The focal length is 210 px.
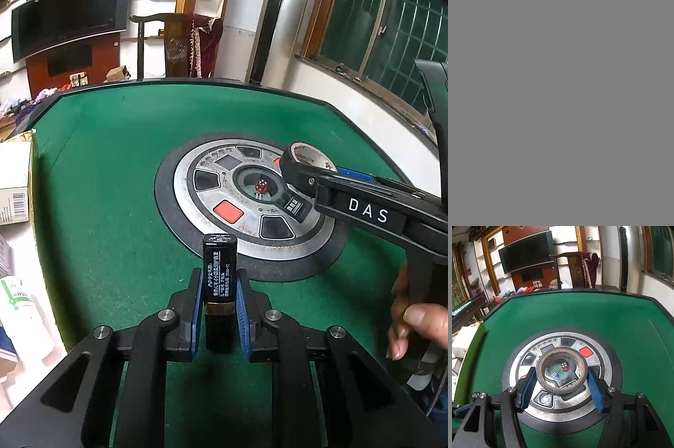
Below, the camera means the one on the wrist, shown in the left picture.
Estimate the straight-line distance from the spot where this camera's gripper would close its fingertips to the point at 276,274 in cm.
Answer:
6.7

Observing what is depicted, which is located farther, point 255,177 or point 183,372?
point 255,177

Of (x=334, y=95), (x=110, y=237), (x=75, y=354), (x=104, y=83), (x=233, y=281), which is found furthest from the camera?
(x=334, y=95)

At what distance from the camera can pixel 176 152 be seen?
10.06 inches

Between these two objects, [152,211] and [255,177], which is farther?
[255,177]

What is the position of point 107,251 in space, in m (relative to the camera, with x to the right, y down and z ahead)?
(-0.098, 0.023, 0.159)

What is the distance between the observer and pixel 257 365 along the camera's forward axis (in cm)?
12.6

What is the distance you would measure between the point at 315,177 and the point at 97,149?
0.269m

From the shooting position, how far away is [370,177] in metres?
0.156

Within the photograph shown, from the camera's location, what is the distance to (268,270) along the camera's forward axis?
0.175 m

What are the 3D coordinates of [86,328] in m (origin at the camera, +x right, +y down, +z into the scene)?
(-0.100, 0.077, 0.117)

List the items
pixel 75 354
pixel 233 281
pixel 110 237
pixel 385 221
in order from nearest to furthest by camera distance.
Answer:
pixel 75 354, pixel 385 221, pixel 233 281, pixel 110 237

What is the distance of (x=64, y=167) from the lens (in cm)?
21.1

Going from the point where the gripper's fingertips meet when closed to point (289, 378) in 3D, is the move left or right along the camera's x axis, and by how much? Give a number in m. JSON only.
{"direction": "right", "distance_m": 0.024}

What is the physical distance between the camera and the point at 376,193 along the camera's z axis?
0.080m

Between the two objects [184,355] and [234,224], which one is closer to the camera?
[184,355]

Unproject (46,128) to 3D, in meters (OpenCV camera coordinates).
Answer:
(-0.334, -0.183, 0.267)

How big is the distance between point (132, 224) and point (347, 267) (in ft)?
0.712

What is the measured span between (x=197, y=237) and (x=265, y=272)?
6.7 cm

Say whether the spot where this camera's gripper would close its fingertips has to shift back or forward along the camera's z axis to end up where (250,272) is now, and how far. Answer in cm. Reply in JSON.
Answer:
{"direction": "forward", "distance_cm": 4.2}

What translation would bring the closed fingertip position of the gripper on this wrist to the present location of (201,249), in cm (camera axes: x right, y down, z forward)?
(-1.5, -1.4, 4.8)

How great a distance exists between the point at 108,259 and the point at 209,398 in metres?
0.132

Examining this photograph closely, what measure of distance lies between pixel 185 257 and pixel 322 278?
126 mm

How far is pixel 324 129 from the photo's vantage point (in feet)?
1.361

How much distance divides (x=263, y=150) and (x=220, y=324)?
0.250m

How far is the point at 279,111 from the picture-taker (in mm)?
423

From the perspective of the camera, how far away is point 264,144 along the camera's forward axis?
0.306 metres
